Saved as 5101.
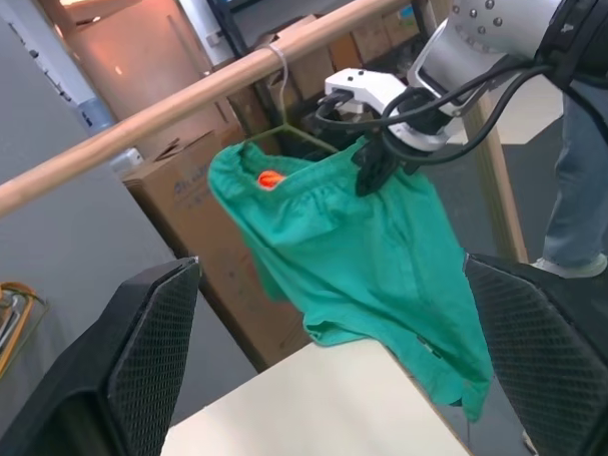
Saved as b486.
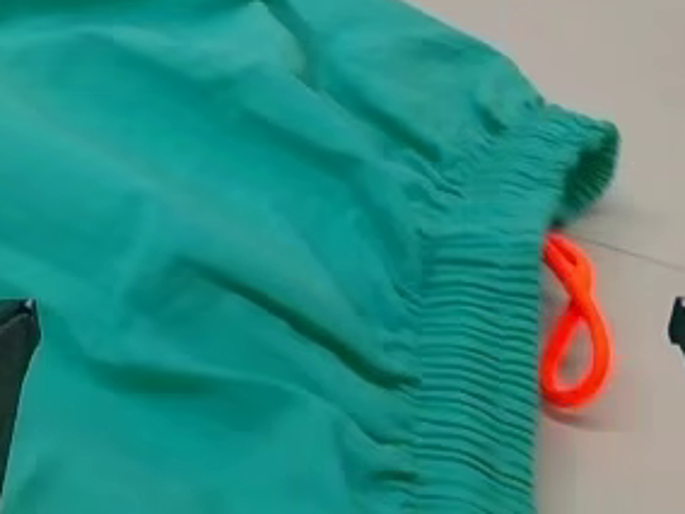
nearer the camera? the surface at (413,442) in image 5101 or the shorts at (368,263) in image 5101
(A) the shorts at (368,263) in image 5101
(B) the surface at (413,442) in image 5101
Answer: B
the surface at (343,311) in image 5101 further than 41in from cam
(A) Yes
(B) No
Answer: B
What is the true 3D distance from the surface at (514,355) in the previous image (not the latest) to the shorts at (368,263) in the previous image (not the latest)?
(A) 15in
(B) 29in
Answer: A
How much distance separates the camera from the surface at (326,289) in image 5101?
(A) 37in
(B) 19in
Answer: B
